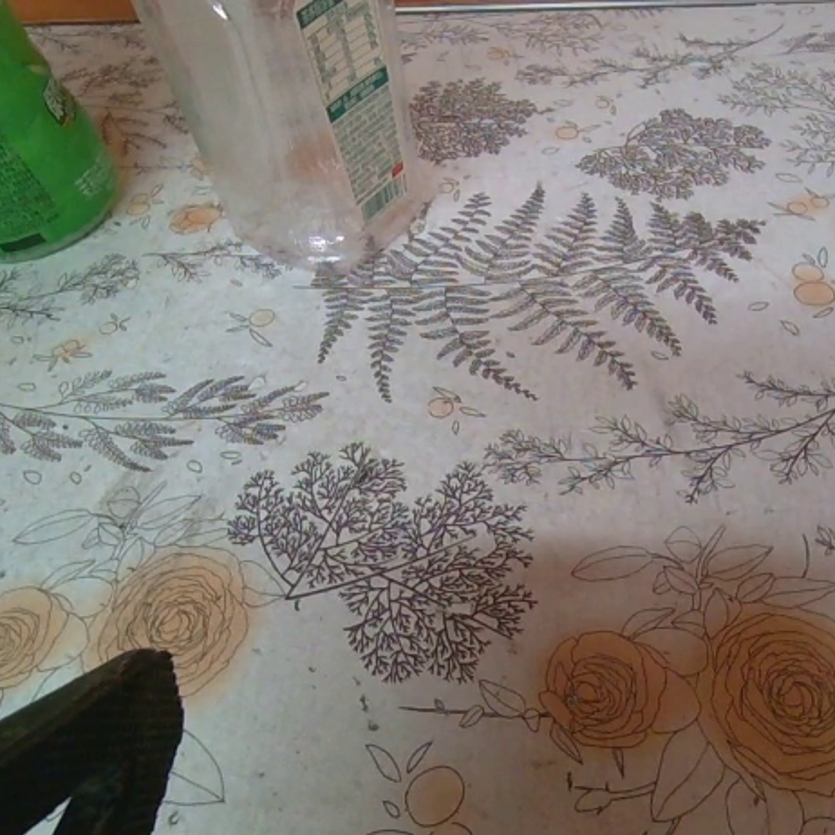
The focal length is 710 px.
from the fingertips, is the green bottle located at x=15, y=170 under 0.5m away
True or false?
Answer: True.
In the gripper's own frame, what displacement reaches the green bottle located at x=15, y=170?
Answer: Left 0.163m, up 0.047m, forward 0.175m.
